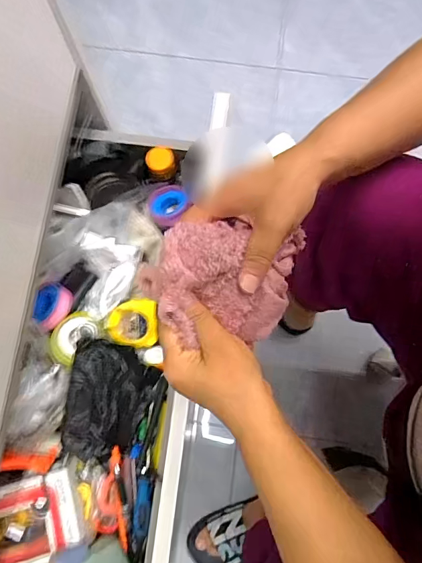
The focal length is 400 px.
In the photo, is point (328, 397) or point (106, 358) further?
point (328, 397)

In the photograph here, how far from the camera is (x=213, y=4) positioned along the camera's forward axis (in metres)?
1.129

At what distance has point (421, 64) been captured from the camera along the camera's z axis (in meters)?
0.332

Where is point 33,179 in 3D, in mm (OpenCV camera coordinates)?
(-294, -169, 658)

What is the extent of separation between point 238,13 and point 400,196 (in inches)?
38.80

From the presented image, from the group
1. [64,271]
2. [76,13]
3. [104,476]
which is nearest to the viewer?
[104,476]

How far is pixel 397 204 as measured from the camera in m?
0.435

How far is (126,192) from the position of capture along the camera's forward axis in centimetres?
66.8

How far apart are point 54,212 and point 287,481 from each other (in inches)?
21.89

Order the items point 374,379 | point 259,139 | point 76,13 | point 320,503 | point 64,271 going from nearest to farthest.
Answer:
point 320,503, point 64,271, point 374,379, point 259,139, point 76,13

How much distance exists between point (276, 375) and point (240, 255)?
570 millimetres

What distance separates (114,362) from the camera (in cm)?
58.4

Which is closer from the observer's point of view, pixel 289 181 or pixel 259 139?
pixel 289 181

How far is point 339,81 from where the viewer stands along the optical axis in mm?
1001

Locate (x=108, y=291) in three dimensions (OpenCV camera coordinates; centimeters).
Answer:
(-15.6, 1.5, 60.6)

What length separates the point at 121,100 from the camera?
102.4 centimetres

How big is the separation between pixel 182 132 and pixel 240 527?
91.9 centimetres

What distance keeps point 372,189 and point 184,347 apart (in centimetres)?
27.0

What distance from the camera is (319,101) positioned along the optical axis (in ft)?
3.252

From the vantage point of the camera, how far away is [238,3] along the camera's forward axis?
1.140 metres

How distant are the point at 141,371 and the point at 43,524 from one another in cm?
25.0

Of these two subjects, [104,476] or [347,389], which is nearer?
[104,476]

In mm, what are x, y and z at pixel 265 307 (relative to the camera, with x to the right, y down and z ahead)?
(45, 21, 328)
